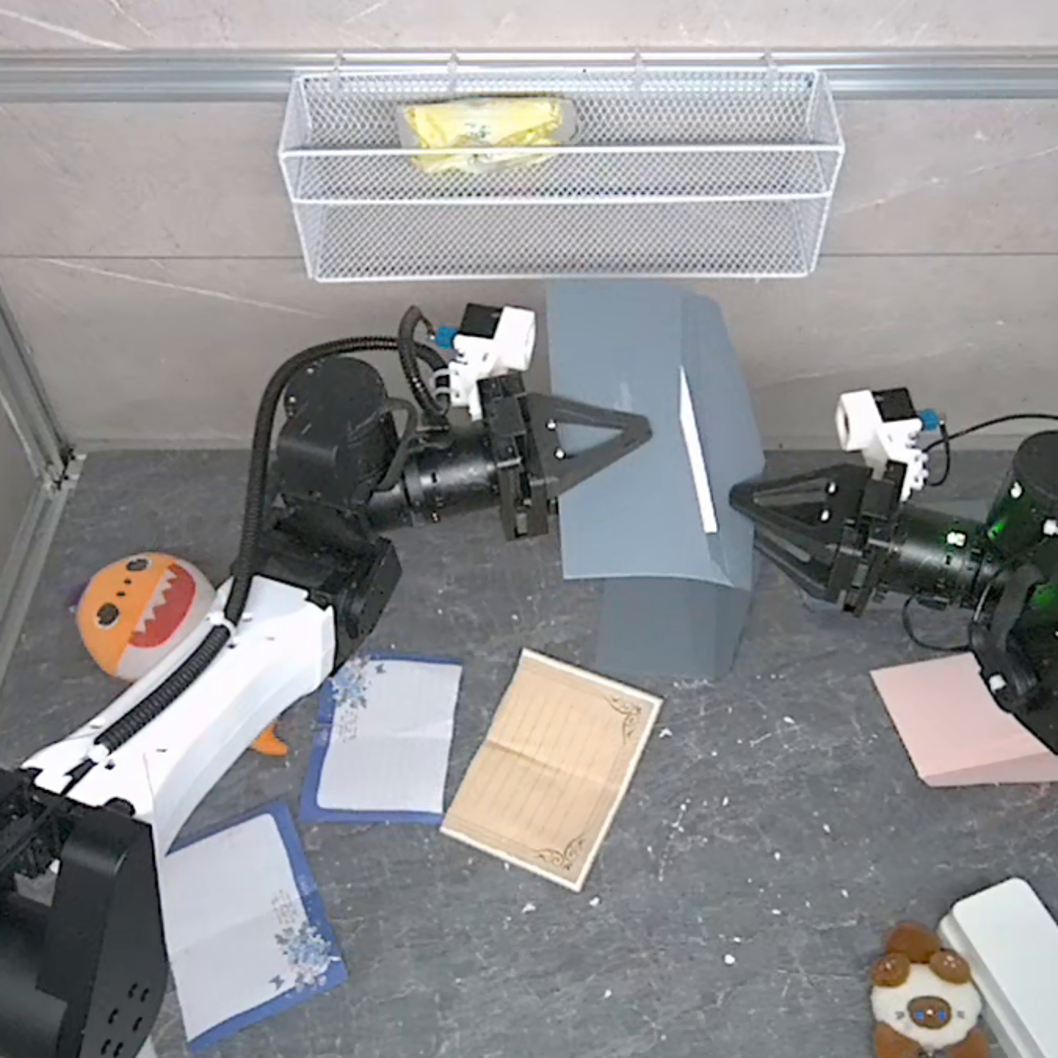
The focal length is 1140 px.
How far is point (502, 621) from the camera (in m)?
1.093
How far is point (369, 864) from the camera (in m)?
0.938
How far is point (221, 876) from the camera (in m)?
0.928
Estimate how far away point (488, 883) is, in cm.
92.2
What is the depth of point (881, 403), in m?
0.761
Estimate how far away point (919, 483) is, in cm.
75.3
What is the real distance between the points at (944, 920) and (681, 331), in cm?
49.6
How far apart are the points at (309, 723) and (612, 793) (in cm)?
27.5
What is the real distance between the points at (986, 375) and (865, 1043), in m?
0.696
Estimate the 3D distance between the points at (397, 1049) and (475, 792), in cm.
21.1
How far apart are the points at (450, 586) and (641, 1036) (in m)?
0.450
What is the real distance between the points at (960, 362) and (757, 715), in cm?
44.1
